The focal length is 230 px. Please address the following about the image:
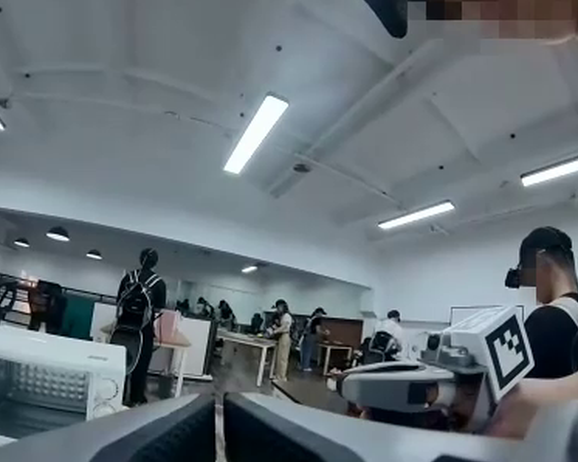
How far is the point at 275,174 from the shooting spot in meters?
4.03

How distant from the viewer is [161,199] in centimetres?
345.4

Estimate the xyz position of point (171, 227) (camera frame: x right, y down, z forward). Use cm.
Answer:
(-185.2, -11.8, 345.9)

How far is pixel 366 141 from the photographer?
10.523 feet

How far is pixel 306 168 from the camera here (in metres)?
2.88

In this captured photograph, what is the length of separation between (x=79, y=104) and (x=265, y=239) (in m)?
3.72

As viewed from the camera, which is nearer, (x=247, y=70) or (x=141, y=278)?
(x=141, y=278)

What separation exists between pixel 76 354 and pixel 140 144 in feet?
12.90

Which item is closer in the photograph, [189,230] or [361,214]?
[189,230]

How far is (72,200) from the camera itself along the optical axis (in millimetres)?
2714

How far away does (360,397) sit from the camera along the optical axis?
180 millimetres

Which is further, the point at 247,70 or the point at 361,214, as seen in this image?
the point at 361,214

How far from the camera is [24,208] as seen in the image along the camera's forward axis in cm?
226.5

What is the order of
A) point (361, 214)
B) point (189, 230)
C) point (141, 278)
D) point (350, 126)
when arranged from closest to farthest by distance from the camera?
point (141, 278)
point (350, 126)
point (189, 230)
point (361, 214)

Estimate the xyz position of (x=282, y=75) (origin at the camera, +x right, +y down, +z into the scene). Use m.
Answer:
(0.012, -1.754, 2.555)

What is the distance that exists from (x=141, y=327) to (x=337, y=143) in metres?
3.24

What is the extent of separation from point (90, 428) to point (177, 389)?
9.278 feet

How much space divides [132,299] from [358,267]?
4.51 meters

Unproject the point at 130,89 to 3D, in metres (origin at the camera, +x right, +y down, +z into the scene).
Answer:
(-1.926, -2.032, 2.548)

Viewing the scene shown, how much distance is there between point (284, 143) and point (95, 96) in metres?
2.80

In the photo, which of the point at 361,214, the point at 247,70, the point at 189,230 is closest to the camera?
the point at 247,70

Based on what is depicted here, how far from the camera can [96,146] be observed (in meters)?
3.02

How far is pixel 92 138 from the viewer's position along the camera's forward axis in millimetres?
2989
